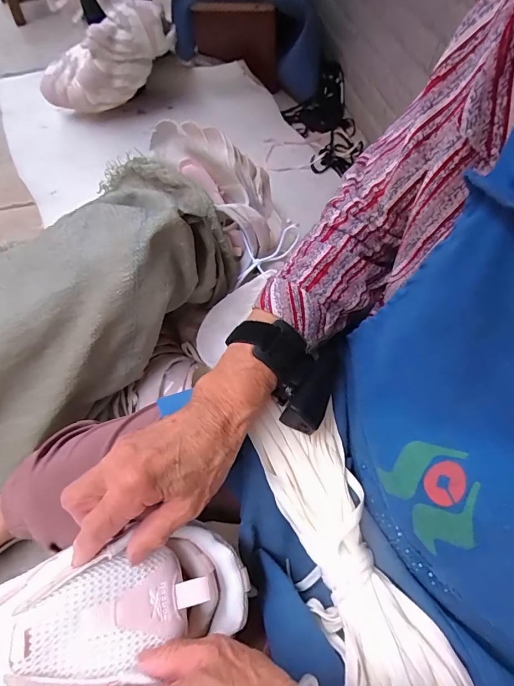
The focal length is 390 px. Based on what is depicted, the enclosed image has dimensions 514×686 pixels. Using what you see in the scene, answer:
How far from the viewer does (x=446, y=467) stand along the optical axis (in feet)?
0.723

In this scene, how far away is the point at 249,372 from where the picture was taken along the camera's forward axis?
0.281 metres

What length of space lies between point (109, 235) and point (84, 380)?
19.0 centimetres

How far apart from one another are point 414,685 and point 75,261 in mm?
527

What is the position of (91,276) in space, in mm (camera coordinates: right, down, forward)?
(-208, -83, 499)

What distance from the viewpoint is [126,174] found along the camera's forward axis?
77.4 cm

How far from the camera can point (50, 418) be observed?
1.715ft

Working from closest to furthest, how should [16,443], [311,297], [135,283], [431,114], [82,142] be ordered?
[431,114] → [311,297] → [135,283] → [16,443] → [82,142]

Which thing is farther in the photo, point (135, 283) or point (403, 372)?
point (135, 283)

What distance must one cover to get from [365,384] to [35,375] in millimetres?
439

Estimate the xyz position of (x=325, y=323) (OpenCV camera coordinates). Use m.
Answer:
(0.055, -0.016, 0.311)

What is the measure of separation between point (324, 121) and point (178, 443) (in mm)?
1359

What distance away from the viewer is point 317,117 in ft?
4.341

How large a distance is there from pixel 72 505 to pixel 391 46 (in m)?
1.238

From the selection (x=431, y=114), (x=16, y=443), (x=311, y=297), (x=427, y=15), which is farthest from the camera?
(x=427, y=15)

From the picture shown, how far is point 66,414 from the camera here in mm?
538

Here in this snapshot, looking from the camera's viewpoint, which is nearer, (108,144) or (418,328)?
(418,328)

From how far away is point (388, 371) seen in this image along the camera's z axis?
0.271 m

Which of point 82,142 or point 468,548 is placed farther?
point 82,142

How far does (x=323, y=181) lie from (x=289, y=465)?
3.386 feet

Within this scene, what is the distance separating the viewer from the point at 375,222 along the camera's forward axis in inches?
11.62

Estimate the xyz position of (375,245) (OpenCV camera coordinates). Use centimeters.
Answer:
(9.5, -7.7, 31.1)

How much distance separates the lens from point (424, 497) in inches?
8.88
